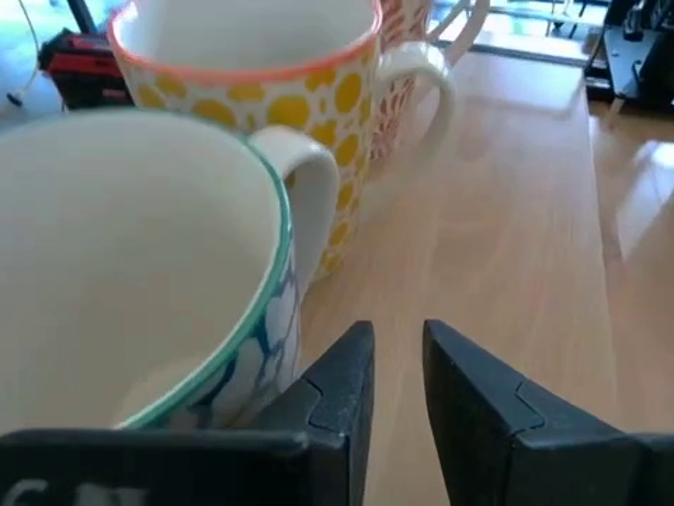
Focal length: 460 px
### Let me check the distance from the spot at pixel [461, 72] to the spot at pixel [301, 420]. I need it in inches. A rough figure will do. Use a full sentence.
The distance of the spot at pixel [461, 72] from the spot at pixel [301, 420] is about 13 in.

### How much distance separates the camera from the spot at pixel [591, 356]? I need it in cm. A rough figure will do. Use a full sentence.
From where the picture was taken, the spot at pixel [591, 356] is about 18 cm away.

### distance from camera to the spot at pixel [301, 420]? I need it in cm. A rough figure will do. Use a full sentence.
In camera coordinates, the spot at pixel [301, 420] has a depth of 6 cm.

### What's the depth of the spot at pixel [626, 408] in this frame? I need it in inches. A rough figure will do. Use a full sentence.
The estimated depth of the spot at pixel [626, 408] from the camera is 12 in.

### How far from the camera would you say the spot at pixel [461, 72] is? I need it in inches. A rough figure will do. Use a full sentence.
The estimated depth of the spot at pixel [461, 72] from the camera is 13 in.

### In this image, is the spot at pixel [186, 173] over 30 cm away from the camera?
No.

